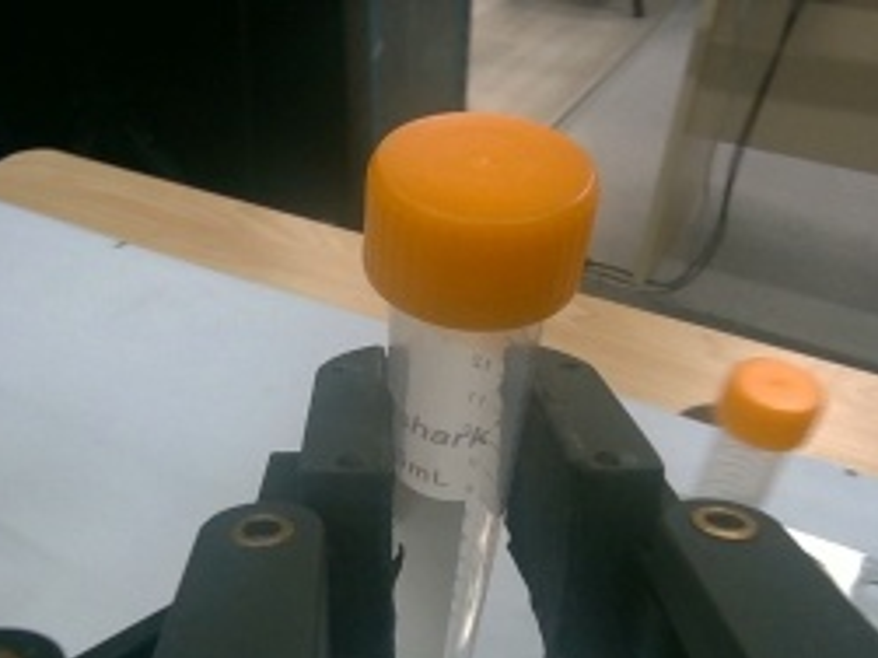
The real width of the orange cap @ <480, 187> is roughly 0.7 inches.
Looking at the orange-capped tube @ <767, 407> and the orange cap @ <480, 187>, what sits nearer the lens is the orange cap.
